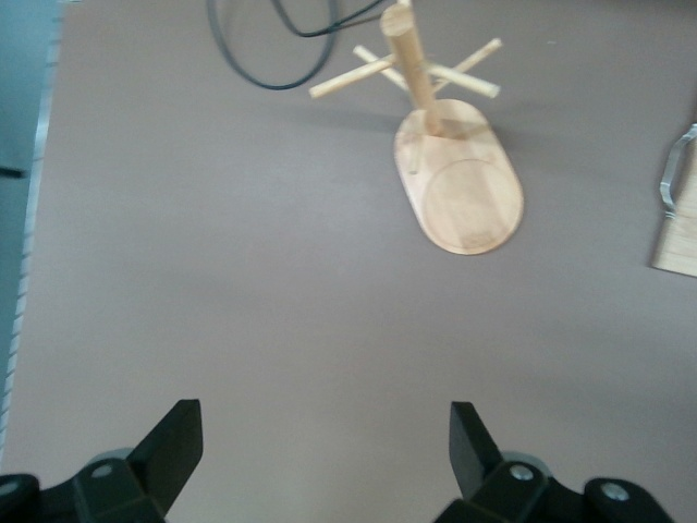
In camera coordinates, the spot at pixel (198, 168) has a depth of 0.69 metres.
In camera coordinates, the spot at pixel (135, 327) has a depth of 0.73 metres.
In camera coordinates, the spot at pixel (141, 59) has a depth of 0.71 metres.
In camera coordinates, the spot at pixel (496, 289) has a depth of 0.57 metres.
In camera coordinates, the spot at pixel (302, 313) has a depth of 0.65 metres.
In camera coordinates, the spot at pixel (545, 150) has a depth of 0.55 metres.
